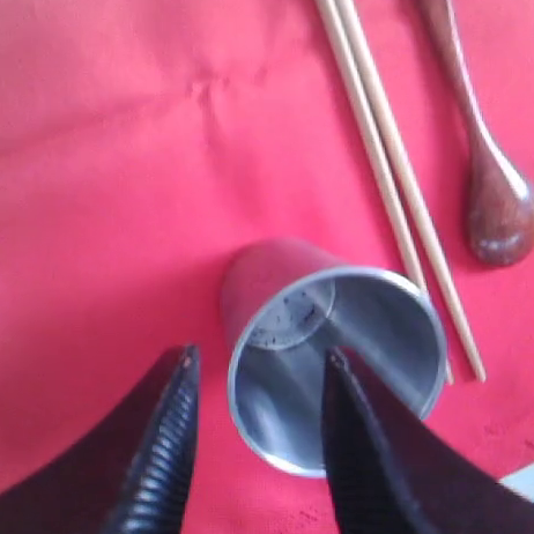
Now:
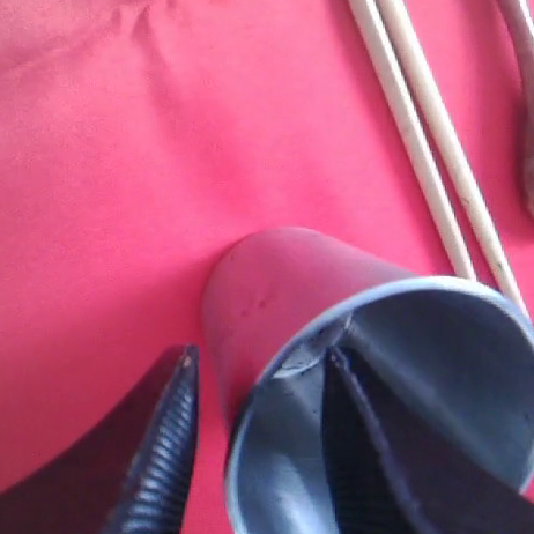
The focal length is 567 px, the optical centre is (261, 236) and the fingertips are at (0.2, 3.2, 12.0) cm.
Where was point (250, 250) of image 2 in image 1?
[259, 249]
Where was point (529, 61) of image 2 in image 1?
[475, 141]
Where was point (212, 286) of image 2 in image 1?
[229, 273]
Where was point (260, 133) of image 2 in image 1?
[277, 172]
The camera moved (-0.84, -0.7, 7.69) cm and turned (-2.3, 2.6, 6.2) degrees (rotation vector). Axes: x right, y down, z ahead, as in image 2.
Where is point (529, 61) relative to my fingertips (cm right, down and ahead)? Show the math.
In image 1: (475, 141)
Lens distortion: small
With the camera's turn undone = (475, 141) rotated by (2.3, -2.6, -6.2) degrees = (435, 98)
Disparity in x = 435 − 529 = -94 px
Pixels from centre = 435 − 261 = 174 px
Depth = (focal length × move right − pixels from centre × move ahead) ÷ disparity = (567 × (-0.84) − 174 × 7.69) ÷ (-94) = (-476.28 − 1338.06) ÷ (-94) = -1814.34 ÷ (-94) = 19.3 cm
Right of the camera = (x − centre x) × depth ÷ focal length = (529 − 261) × 19.3 ÷ 567 = 9.1 cm
Down from the camera = (y − centre y) × depth ÷ focal length = (61 − 236) × 19.3 ÷ 567 = -6.0 cm
Offset = (right, down, depth) − fingertips = (9.1, -6.0, 19.3) − (0.2, 3.2, 12.0) = (8.9, -9.2, 7.3) cm
Between the fingers? no
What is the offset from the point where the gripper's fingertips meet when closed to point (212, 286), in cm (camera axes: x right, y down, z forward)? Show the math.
In image 1: (229, 273)
Lens distortion: small
With the camera's turn undone = (229, 273) rotated by (2.3, -2.6, -6.2) degrees = (206, 255)
Disparity in y = 255 − 286 = -31 px
Pixels from centre = 255 − 236 = 19 px
Depth = (focal length × move down − pixels from centre × move ahead) ÷ disparity = (567 × (-0.7) − 19 × 7.69) ÷ (-31) = (-396.9 − 146.11) ÷ (-31) = -543.01 ÷ (-31) = 17.5 cm
Right of the camera = (x − centre x) × depth ÷ focal length = (212 − 261) × 17.5 ÷ 567 = -1.5 cm
Down from the camera = (y − centre y) × depth ÷ focal length = (286 − 236) × 17.5 ÷ 567 = 1.5 cm
Offset = (right, down, depth) − fingertips = (-1.5, 1.5, 17.5) − (0.2, 3.2, 12.0) = (-1.7, -1.7, 5.5) cm
Between the fingers? no
